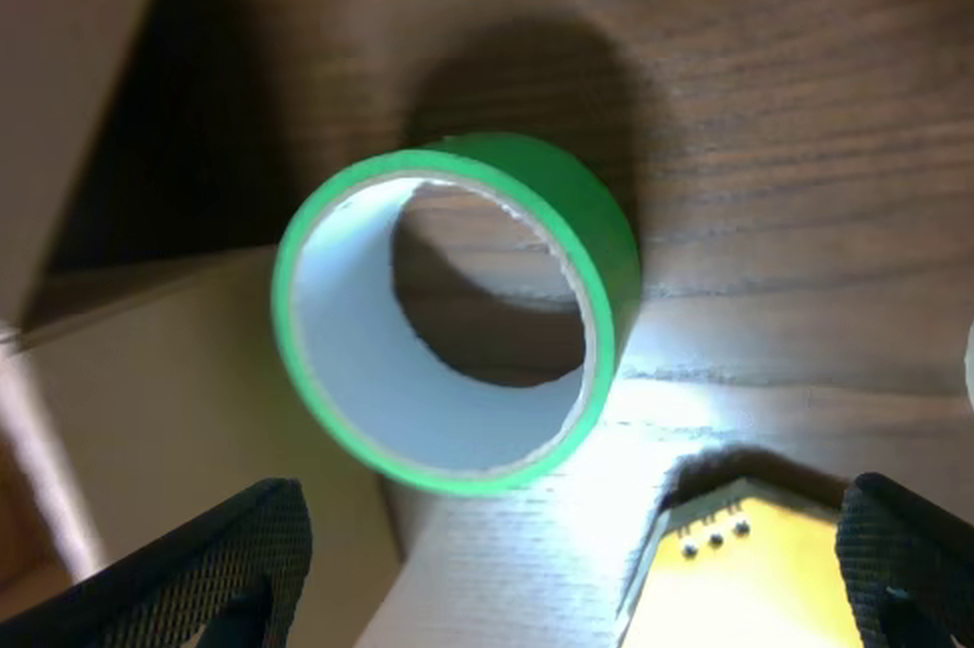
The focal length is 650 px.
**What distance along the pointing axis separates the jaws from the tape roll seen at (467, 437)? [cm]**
7.9

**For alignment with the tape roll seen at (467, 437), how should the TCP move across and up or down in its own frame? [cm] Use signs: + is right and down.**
(-3.0, 4.5)

